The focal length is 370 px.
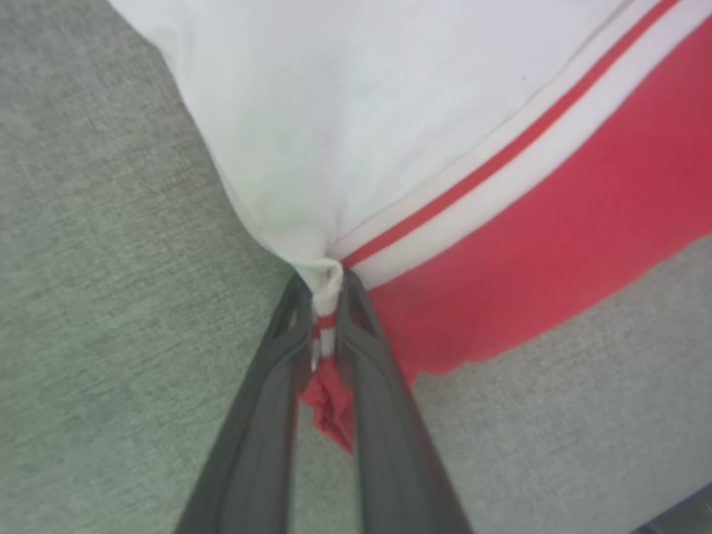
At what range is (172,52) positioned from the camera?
79 millimetres

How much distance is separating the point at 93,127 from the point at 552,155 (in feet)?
0.38

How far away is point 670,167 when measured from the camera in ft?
0.34

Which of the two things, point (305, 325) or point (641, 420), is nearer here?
point (305, 325)

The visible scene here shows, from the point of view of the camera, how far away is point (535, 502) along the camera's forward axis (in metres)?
0.13

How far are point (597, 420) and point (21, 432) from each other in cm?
17.6

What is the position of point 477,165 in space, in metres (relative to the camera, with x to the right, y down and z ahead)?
(0.032, -0.027, 0.095)

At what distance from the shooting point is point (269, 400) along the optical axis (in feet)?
0.21

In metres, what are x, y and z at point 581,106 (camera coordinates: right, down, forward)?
(0.060, -0.043, 0.095)

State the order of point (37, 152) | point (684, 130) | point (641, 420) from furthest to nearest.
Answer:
point (641, 420), point (684, 130), point (37, 152)

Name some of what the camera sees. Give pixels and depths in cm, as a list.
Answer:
- garment (607,185): 10.2 cm

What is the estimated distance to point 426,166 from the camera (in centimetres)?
9.3

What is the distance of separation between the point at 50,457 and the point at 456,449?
11.8 centimetres

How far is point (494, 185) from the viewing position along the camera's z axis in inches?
3.80

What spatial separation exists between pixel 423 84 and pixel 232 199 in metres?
0.06

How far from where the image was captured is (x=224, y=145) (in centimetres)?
8.5

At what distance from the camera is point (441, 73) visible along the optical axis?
0.09 m

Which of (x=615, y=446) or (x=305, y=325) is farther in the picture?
(x=615, y=446)
